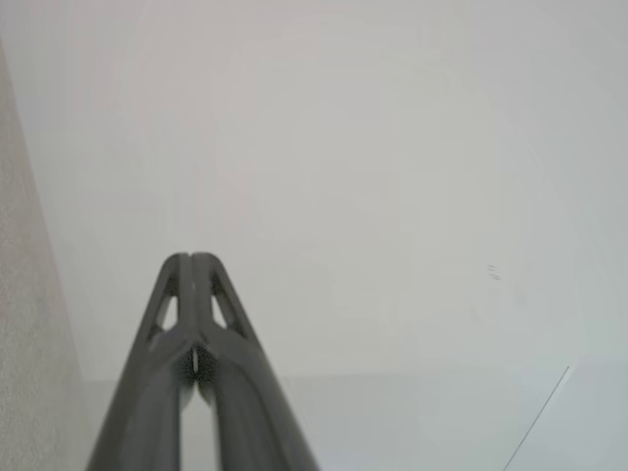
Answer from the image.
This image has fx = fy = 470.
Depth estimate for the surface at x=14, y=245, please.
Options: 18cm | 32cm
32cm
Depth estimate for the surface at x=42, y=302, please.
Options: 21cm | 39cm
39cm
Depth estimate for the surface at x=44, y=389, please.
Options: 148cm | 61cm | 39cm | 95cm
39cm
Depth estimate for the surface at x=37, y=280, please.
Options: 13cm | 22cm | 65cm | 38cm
38cm
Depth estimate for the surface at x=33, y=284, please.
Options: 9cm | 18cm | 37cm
37cm
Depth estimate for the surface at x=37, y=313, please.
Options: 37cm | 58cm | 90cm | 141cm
37cm
